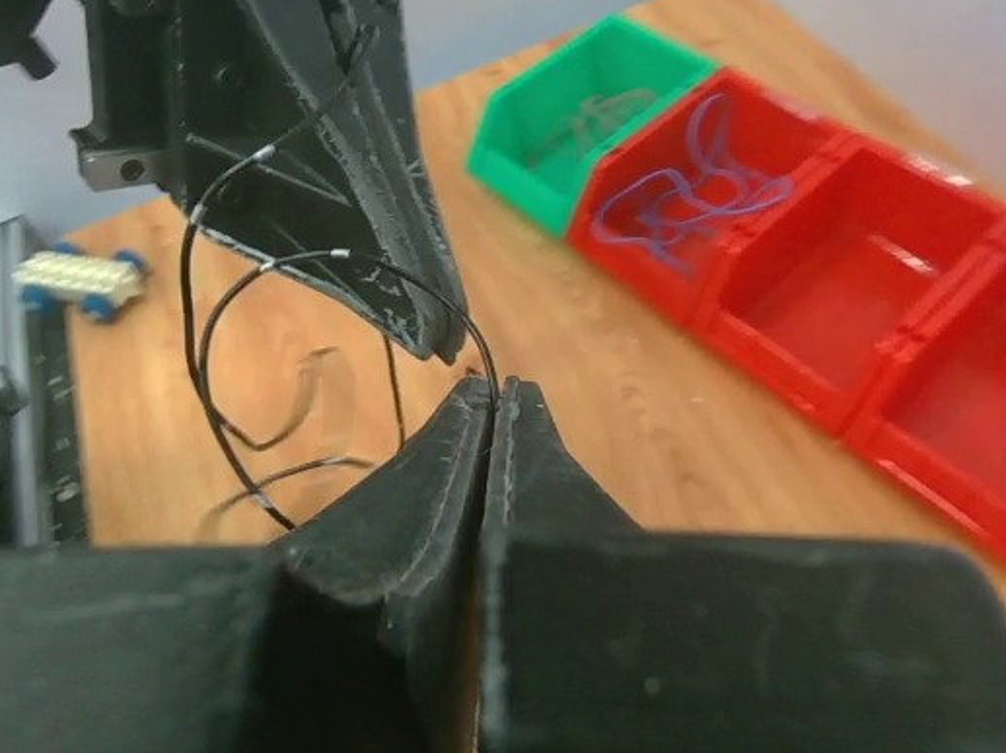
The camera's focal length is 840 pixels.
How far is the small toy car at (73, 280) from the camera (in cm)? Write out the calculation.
Physical size: about 11.3 cm
Endpoints: (14, 273), (143, 290)
Size in the image = sqrt((143 - 14)^2 + (290 - 273)^2) = 130 px
Distance = focal length * physical size / size in the image = 840 * 11.3 / 130 = 73.0 cm
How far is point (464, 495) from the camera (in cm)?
9.3
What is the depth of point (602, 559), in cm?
3.3
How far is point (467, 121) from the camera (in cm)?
77.5
